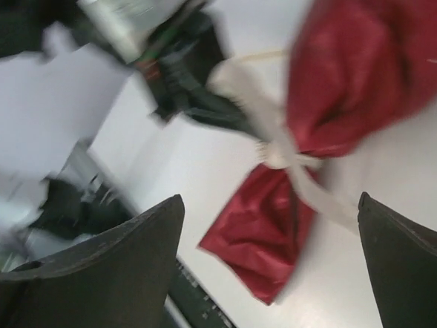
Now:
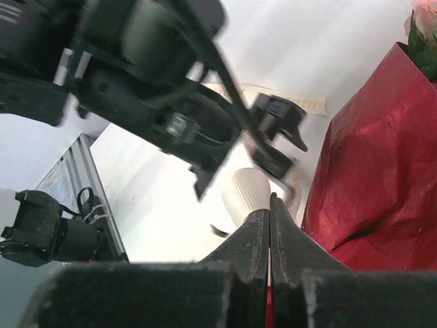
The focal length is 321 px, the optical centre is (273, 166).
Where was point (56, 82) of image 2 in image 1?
moved
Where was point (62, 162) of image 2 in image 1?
[66, 168]
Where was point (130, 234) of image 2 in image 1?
[144, 201]
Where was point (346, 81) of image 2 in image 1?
[296, 28]
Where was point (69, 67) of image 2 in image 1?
moved
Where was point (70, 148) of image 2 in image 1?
[71, 155]
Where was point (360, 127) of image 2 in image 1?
[306, 41]
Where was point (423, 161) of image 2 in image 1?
[353, 51]
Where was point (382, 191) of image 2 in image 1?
[330, 81]
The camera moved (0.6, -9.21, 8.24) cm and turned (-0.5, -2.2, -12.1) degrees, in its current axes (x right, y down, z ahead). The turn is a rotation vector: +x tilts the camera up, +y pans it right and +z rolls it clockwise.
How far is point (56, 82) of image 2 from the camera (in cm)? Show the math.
Same point in image 1: it moved, so can't triangulate
Depth by eye ≈ 18.6 cm
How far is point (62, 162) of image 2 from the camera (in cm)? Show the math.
Same point in image 1: (66, 168)
Lens distortion: small
Corrected for the turn = (66, 168) rotated by (0.5, 2.2, 12.1) degrees = (87, 124)
Disparity in y = 124 − 162 = -38 px
Pixels from centre = 124 − 166 = -42 px
Depth = (focal length × move down − pixels from centre × move ahead) / disparity = (321 × (-9.21) − (-42) × 8.24) / (-38) = (-2956.41 − (-346.08)) / (-38) = -2610.33 / (-38) = 68.7 cm
